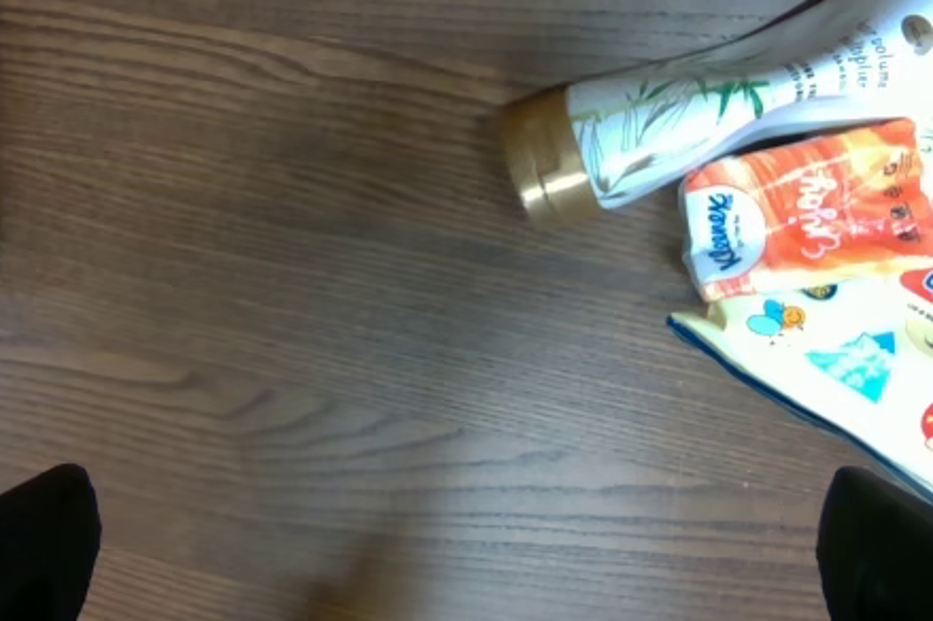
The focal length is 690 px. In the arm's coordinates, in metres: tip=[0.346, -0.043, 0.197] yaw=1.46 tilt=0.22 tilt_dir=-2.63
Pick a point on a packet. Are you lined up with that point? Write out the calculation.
Packet: at (810, 215)
Spot straight below the gripper: (507, 209)
Gap right in the image ≈ 0.105 m
Gap up in the image ≈ 0.011 m
Image right, in the arm's axes = (cos(yaw), sin(yaw)) = (cos(1.46), sin(1.46)) = (0.111, 0.994)
Image up, in the arm's axes = (-sin(yaw), cos(yaw)) = (-0.994, 0.111)
Move = gap right × image right + gap up × image up = 0.105 × (0.111, 0.994) + 0.011 × (-0.994, 0.111) = (0.001, 0.106) m
Target = tip + move = (0.346, -0.043) + (0.001, 0.106) = (0.347, 0.063) m
Length of the move = √(0.001² + 0.106²) = 0.106 m
Lined up (within 0.02 m)? 0.106 ≥ 0.02, so no
